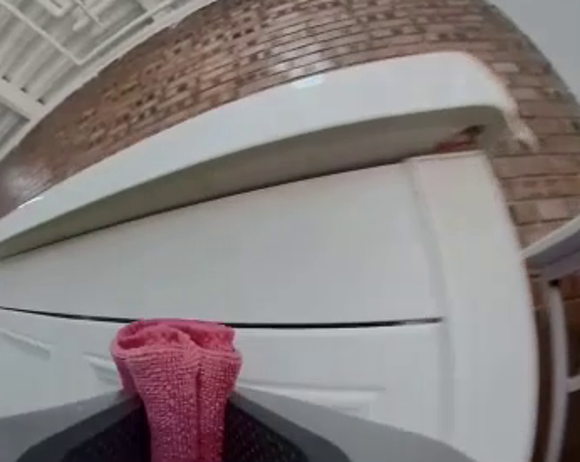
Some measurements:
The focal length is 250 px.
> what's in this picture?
A gripper holds a folded pink cloth in front of white cabinetry under a white countertop, with a brick wall behind.
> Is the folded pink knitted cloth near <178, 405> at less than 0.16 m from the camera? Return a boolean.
True
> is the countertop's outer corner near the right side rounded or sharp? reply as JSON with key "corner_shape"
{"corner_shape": "rounded"}
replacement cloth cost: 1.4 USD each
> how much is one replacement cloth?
One replacement cloth costs 1.4 USD.
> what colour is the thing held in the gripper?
It's pink.
